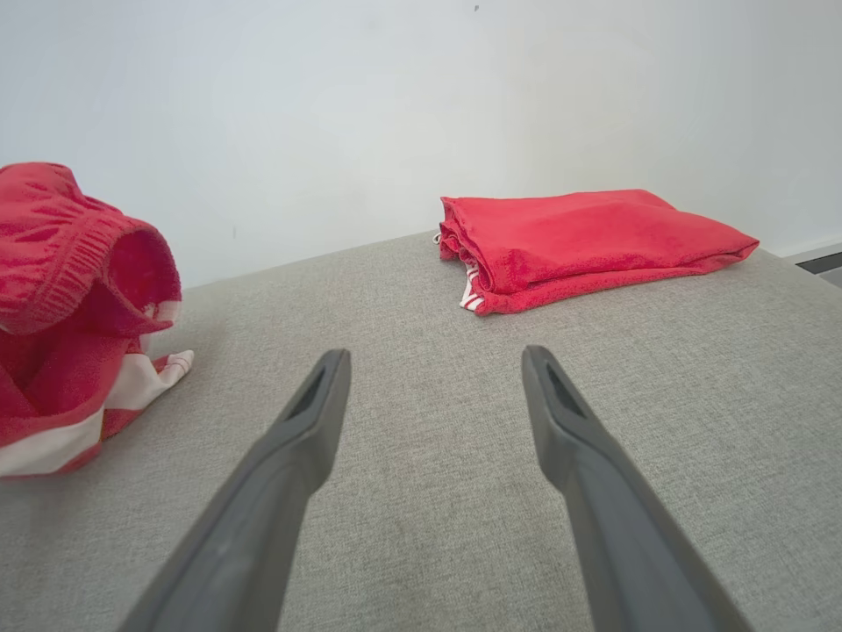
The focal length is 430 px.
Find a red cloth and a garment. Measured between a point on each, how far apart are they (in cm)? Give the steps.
Red cloth: at (545, 248), depth ≈ 29.6 cm
Garment: at (39, 288), depth ≈ 16.5 cm
Gap in the image plane ≈ 23.3 cm
Depth gap = 29.6 - 16.5 = 13.1 cm
Distance = sqrt(gap in the image plane^2 + depth gap^2) = sqrt(23.3^2 + 13.1^2) = 26.7 cm
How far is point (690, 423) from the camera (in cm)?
20.2
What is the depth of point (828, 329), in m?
0.241
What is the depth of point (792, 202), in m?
0.727
